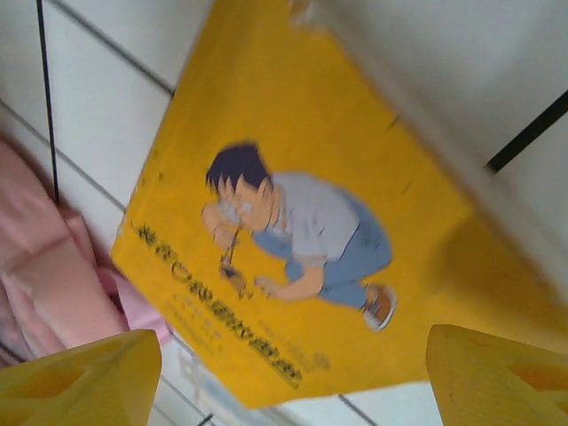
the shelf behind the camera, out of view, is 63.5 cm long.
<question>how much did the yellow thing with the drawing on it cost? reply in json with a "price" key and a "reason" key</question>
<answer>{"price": null, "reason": "can't tell the price from the photo"}</answer>
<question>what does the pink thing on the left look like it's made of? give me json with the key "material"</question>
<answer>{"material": "fabric"}</answer>
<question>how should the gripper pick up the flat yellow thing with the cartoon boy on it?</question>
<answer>grip it gently by an edge and keep it supported so it doesn't bend or slip.</answer>
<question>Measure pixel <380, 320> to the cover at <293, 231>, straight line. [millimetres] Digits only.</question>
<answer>49</answer>
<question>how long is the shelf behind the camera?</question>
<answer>the shelf behind the camera is 63.5 cm long.</answer>
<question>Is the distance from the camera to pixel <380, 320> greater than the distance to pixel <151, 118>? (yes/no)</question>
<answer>no</answer>
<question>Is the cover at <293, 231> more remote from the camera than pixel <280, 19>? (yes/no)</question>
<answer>yes</answer>
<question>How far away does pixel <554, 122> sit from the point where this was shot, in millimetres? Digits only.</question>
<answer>89</answer>
